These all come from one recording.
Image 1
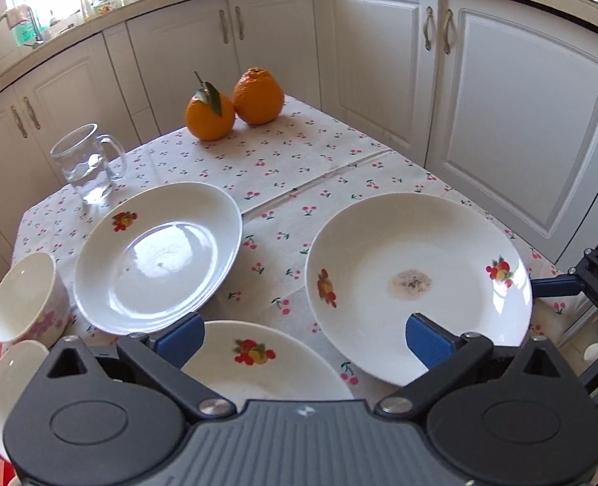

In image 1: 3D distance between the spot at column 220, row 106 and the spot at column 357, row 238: 291 mm
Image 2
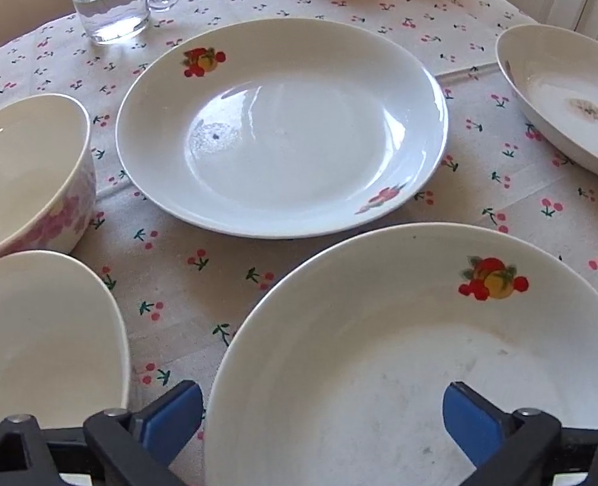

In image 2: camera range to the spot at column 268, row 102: 276 mm
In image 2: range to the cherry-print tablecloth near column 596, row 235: 219 mm
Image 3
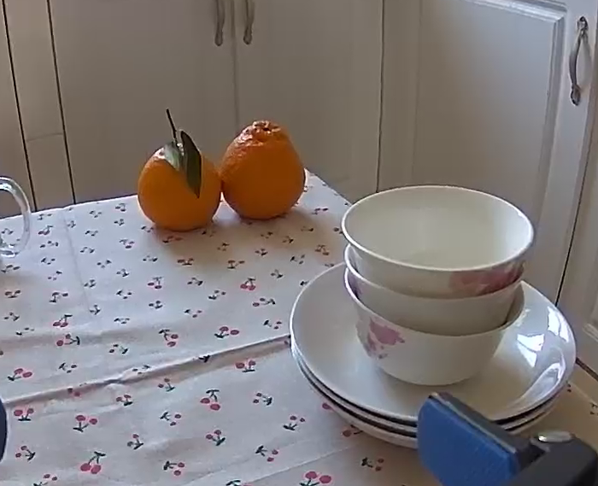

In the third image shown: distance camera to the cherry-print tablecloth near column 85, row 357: 426 mm
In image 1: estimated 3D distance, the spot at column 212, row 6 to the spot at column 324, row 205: 1040 mm
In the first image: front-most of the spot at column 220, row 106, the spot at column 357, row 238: the spot at column 357, row 238
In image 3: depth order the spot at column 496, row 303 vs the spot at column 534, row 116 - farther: the spot at column 534, row 116
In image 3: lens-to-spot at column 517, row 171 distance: 1167 mm
